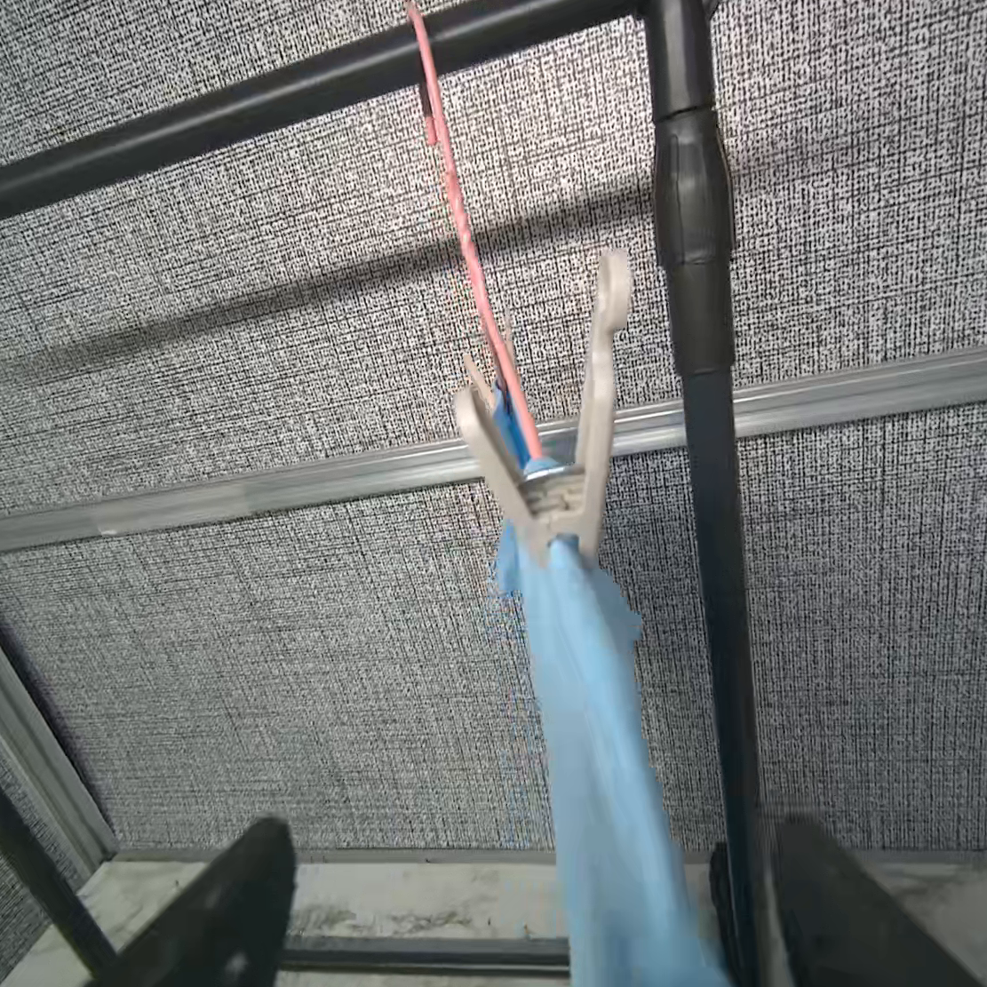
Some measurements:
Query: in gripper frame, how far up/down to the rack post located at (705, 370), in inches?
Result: 1.1 in up
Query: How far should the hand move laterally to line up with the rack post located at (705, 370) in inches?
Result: 2.8 in to the right
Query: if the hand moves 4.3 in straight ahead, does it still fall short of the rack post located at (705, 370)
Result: yes
